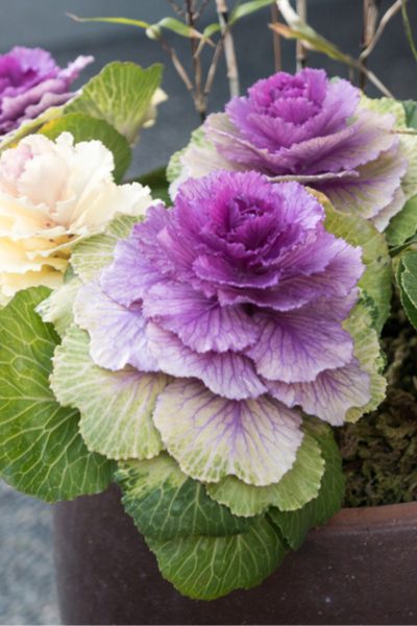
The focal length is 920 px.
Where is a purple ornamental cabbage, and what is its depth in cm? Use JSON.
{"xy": [231, 321], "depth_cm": 57.5}
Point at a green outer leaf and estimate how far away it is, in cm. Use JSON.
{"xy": [220, 560], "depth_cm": 60.7}
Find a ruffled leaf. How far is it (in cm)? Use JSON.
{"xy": [227, 434], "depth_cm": 57.7}
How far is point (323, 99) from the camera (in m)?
0.761
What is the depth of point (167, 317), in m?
0.569
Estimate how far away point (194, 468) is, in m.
0.572
